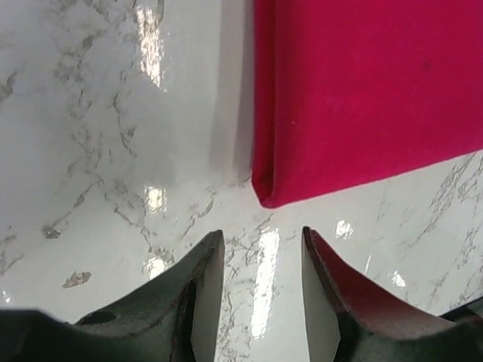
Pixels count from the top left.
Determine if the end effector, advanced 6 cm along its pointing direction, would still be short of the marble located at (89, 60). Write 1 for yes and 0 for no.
0

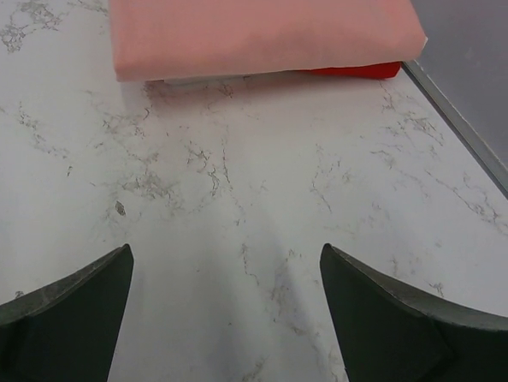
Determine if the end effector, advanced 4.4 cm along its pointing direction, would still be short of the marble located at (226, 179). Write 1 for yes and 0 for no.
1

